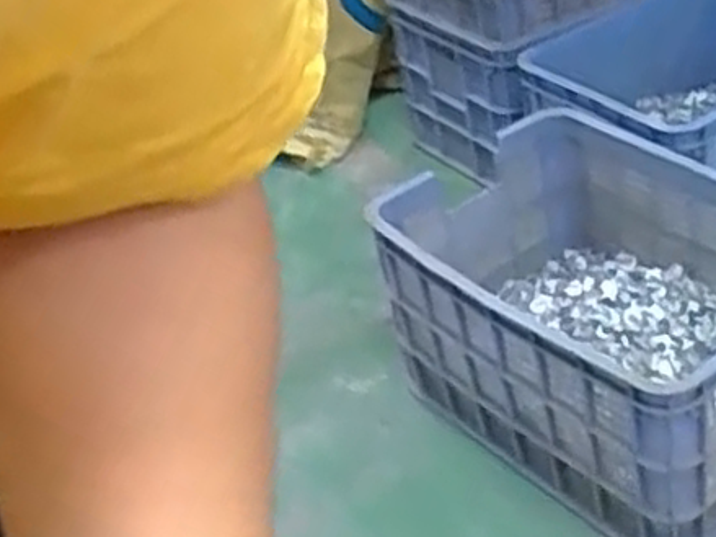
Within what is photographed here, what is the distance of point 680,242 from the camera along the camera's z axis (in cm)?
134.2

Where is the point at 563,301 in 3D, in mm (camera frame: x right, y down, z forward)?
(269, 42, 1415)

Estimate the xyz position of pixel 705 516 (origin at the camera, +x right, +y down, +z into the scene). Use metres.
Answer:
(0.369, 0.266, 1.119)

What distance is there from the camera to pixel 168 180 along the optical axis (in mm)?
277

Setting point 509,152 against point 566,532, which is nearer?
point 566,532

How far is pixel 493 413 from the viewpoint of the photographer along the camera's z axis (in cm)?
132.1

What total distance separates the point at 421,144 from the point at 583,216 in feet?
1.989

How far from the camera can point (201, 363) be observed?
0.289m

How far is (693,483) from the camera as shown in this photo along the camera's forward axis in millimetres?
1061

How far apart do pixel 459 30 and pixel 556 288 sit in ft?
1.756

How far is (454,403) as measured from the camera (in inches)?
54.36

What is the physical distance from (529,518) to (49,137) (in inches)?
43.60

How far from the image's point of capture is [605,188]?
4.756ft

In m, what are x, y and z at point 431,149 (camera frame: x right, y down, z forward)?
(0.138, -0.219, 2.034)

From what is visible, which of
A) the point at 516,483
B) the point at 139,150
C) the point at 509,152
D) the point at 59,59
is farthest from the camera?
the point at 509,152

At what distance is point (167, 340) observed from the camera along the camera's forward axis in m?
0.282

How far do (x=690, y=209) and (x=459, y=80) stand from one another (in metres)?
0.639

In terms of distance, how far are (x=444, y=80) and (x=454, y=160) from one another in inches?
5.83

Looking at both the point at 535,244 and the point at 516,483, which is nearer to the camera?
the point at 516,483

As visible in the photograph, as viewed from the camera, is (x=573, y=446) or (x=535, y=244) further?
(x=535, y=244)

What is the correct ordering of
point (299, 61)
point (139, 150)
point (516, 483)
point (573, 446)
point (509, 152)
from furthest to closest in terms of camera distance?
point (509, 152), point (516, 483), point (573, 446), point (299, 61), point (139, 150)

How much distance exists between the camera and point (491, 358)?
49.44 inches

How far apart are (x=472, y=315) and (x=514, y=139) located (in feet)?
1.308
